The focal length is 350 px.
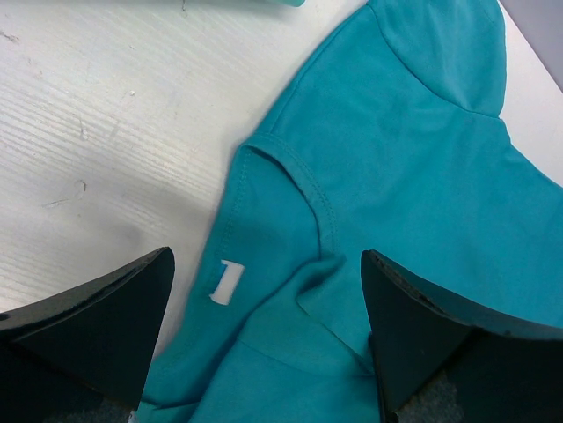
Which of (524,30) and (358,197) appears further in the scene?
(524,30)

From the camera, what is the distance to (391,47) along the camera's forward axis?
0.832ft

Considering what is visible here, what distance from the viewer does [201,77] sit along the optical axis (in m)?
0.197

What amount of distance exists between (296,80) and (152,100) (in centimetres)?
9.2

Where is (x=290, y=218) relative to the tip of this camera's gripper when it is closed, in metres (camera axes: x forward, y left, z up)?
(0.081, -0.012, 0.015)

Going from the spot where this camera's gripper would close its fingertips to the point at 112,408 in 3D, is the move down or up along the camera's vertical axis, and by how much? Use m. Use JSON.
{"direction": "down", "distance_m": 0.037}

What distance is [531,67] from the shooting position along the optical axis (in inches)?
13.52

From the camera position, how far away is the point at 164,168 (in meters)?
0.192

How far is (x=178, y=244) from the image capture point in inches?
7.87

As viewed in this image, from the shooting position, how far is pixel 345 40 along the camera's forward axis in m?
0.237

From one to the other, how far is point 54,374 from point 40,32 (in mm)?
162

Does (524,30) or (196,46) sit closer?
(196,46)

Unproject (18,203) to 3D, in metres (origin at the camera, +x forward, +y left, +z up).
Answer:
(0.163, 0.124, 0.006)

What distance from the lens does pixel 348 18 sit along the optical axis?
0.780ft

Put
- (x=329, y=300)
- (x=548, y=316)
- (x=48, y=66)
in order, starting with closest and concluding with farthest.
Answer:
1. (x=48, y=66)
2. (x=329, y=300)
3. (x=548, y=316)

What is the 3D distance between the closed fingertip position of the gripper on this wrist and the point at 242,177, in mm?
78

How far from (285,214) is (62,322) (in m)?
0.164

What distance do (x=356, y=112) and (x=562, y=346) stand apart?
0.221m

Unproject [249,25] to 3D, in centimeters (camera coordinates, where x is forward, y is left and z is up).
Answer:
(20.7, 1.8, 11.4)

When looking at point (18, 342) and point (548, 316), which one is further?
point (548, 316)

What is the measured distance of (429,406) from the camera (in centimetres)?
8.2

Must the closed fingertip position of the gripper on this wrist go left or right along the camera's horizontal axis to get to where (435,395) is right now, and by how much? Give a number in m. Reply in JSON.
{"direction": "right", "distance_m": 0.041}

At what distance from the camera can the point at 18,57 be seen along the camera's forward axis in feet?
0.518

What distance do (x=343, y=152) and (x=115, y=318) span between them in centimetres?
18.7

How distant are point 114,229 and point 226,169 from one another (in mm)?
71

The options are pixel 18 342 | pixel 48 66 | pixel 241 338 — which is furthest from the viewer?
pixel 241 338

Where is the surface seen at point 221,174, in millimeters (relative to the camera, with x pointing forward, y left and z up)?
(208, 35, 24)
